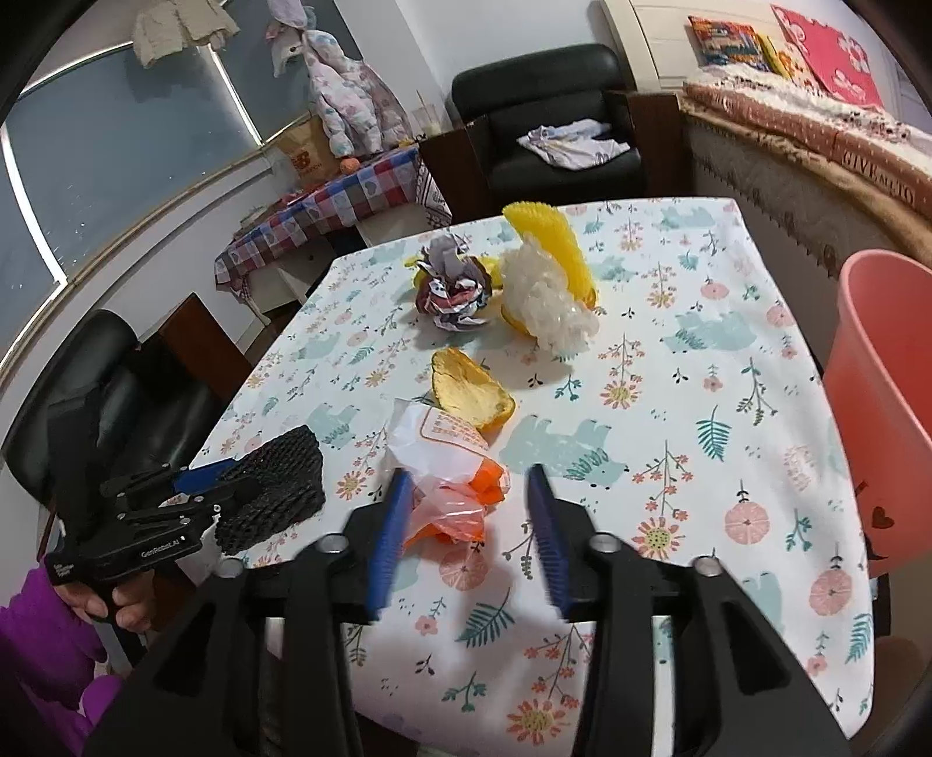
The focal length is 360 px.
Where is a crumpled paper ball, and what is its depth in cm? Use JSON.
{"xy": [455, 292], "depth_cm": 25.5}
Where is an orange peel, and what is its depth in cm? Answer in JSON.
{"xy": [472, 391], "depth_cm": 21.5}
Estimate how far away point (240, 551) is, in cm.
19.1
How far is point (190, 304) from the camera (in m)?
0.781
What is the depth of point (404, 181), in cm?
116.8
